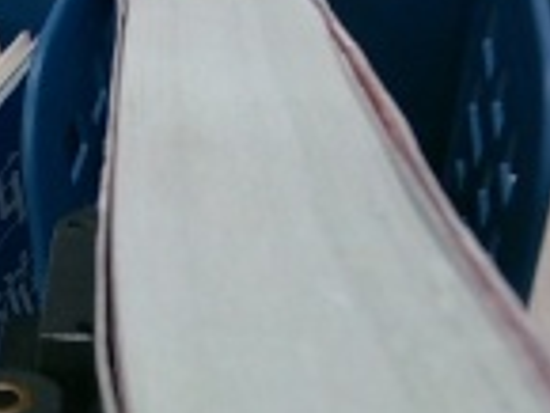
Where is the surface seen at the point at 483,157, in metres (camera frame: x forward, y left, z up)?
(0.185, -0.043, 0.010)

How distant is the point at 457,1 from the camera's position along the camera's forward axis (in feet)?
0.675

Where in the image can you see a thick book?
[309, 331]

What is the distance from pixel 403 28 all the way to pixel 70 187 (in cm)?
9.8

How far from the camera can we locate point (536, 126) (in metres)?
0.136

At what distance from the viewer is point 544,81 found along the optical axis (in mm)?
134

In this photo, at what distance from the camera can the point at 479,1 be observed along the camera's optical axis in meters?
0.197

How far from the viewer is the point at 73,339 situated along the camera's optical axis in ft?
0.263

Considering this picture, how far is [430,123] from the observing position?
230 millimetres

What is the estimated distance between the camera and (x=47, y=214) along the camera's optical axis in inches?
5.65

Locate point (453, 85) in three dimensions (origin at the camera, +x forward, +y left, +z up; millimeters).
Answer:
(221, -44, 31)

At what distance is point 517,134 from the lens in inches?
6.03
